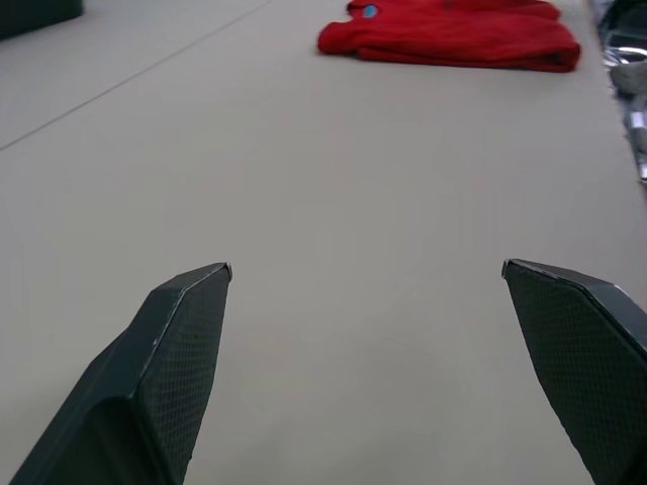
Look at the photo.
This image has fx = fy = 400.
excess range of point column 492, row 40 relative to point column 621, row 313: 28.7 centimetres
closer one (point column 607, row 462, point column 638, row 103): point column 607, row 462
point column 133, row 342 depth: 6.2 centimetres
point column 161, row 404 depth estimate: 6.1 centimetres
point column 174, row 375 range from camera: 6.5 centimetres
